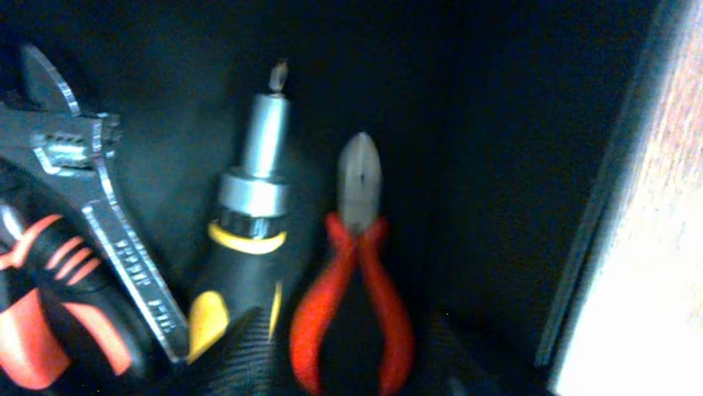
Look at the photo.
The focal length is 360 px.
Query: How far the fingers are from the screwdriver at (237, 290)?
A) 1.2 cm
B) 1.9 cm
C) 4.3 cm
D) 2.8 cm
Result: C) 4.3 cm
